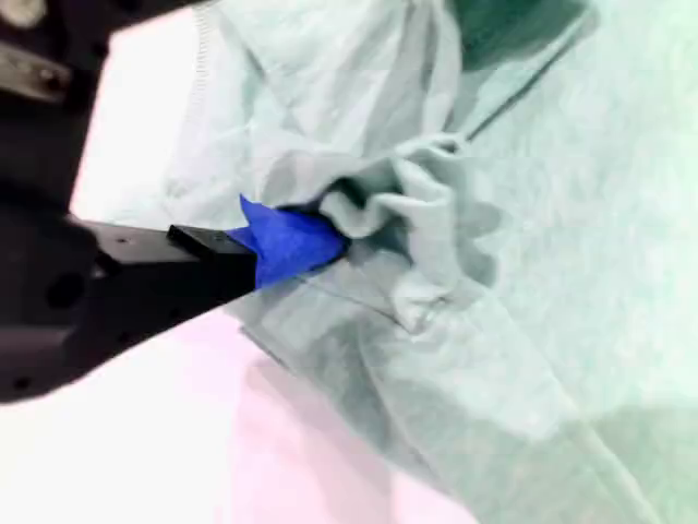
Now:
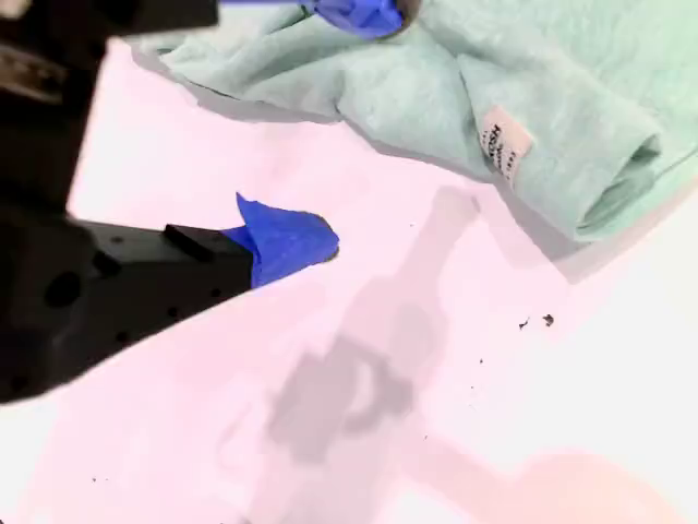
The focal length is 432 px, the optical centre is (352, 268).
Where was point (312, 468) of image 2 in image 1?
out of view
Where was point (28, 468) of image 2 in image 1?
out of view
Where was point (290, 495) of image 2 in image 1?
out of view
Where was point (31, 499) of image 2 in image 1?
out of view
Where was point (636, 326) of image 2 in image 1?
out of view
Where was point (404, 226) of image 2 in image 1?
out of view
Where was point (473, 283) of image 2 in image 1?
out of view
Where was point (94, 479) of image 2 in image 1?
out of view
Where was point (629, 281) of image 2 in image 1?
out of view
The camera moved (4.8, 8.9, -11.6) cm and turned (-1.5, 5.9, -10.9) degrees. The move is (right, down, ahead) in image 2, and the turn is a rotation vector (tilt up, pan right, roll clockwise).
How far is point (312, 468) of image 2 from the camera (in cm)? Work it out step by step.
In image 1: out of view, so can't triangulate
Depth ≈ 16.1 cm
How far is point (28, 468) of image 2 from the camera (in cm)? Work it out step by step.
In image 1: out of view, so can't triangulate
Depth ≈ 23.7 cm
